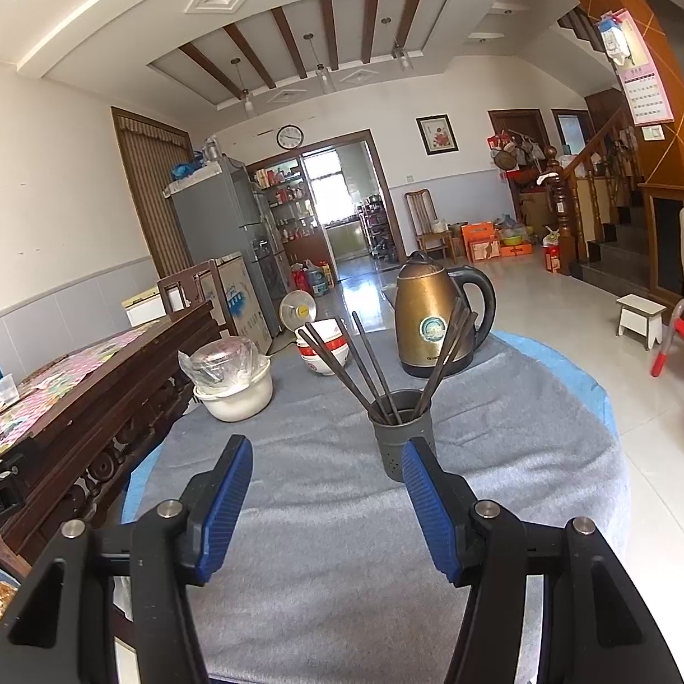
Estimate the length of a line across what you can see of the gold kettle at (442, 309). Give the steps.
True span ≈ 22.0 cm
Edge pixels: (421, 377), (455, 267)
Apparent span = sqrt((455 - 421)^2 + (377 - 267)^2) = 115 px
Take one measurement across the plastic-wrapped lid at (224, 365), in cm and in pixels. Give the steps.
True span ≈ 15.5 cm
Edge pixels: (189, 377), (259, 355)
Apparent span = sqrt((259 - 189)^2 + (377 - 355)^2) = 73 px
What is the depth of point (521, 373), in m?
0.54
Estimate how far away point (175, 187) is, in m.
2.76
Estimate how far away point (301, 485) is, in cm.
47.4
